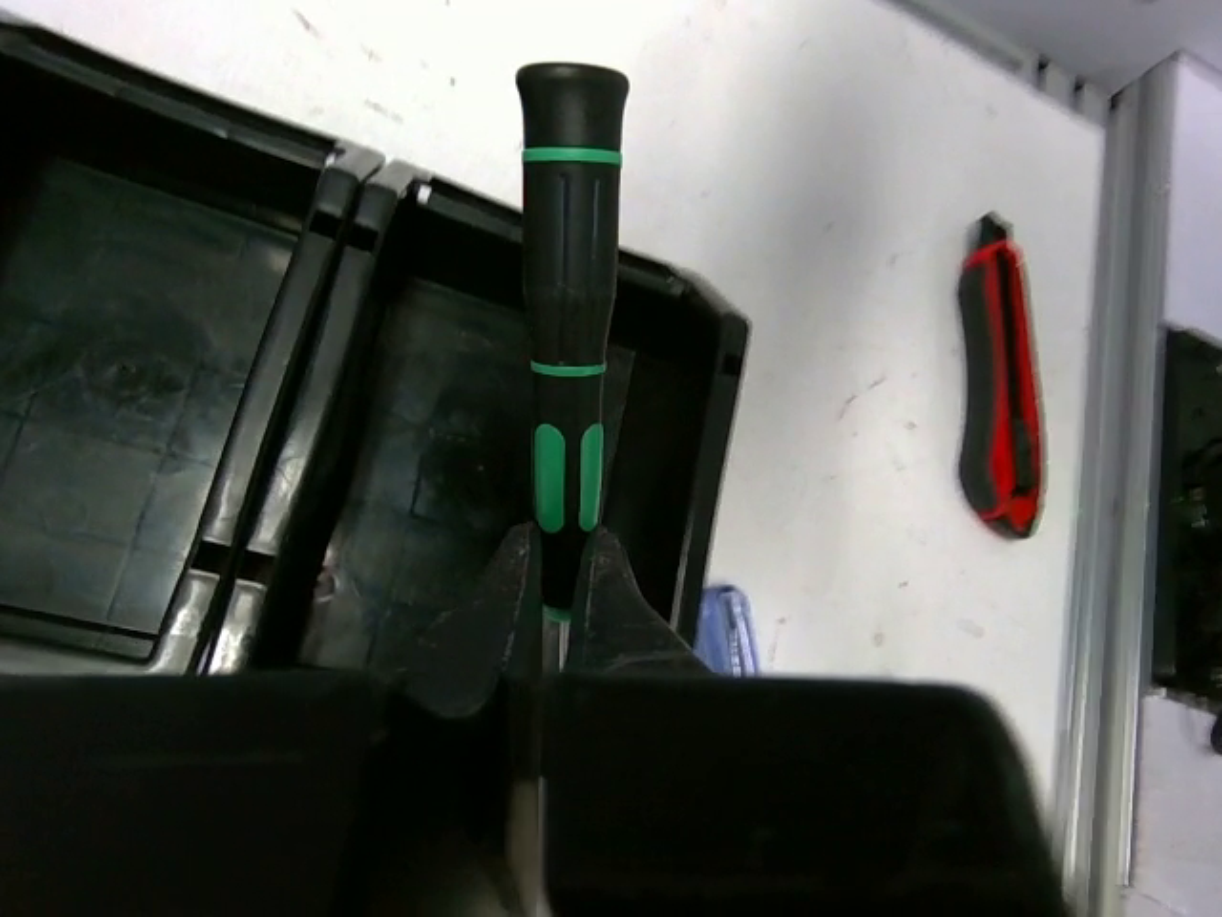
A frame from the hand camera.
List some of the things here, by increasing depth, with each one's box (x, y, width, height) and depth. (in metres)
- black plastic bin: [0, 27, 380, 645], 0.254 m
- black plastic bin: [235, 164, 513, 510], 0.268 m
- blue plastic object: [695, 585, 65, 91], 0.282 m
- red black utility knife: [959, 214, 84, 323], 0.339 m

